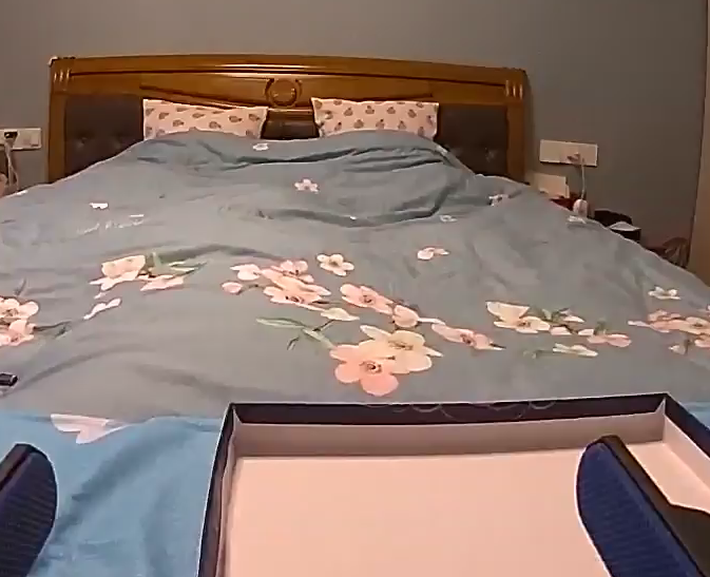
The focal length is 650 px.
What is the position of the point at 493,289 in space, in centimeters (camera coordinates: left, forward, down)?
(-23.6, 109.5, 0.2)

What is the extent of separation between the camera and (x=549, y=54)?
7.679 ft

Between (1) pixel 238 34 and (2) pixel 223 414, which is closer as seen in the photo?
(2) pixel 223 414

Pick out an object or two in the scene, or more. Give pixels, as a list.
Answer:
- floral quilt (267, 258)

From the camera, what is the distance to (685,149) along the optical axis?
8.126 feet

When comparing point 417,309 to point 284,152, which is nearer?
point 417,309

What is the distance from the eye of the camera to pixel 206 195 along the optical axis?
1504mm

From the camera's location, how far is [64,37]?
7.252 ft

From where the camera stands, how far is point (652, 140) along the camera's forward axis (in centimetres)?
246.1

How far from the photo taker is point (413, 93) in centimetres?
227.0

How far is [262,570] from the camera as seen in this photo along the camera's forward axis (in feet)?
0.928

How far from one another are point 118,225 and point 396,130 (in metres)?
1.203

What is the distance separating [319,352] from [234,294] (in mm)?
160

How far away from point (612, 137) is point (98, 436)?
8.203 feet

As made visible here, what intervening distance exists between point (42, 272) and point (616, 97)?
7.372ft

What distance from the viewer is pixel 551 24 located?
90.92 inches

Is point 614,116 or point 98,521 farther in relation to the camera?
point 614,116

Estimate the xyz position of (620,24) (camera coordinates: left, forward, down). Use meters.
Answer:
(-1.088, 2.316, -1.047)
